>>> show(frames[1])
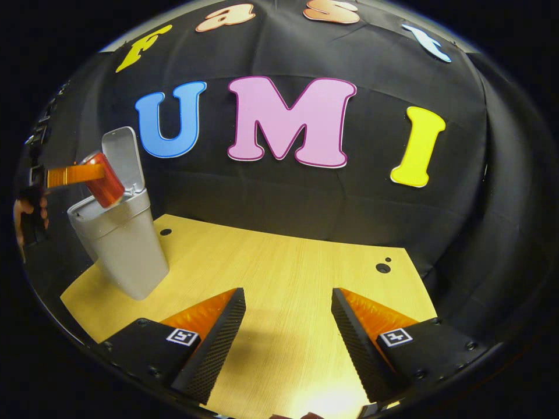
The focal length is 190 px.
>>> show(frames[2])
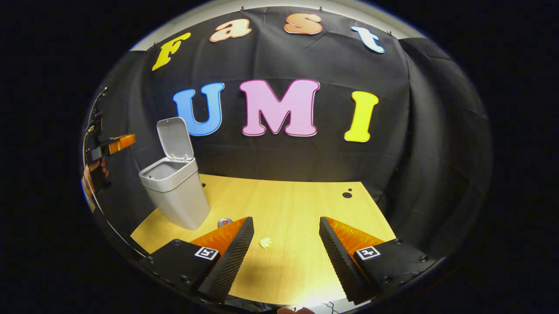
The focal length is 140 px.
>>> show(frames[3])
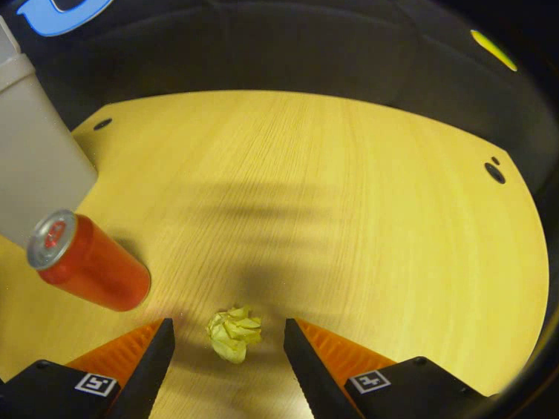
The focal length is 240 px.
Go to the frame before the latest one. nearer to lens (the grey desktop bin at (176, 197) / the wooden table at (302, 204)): The grey desktop bin
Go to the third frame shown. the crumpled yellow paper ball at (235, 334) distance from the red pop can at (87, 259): 12.3 centimetres
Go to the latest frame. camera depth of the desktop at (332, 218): 24.0 centimetres
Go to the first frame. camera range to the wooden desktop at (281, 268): 52.0 centimetres
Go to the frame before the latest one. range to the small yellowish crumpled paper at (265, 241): 39.8 centimetres
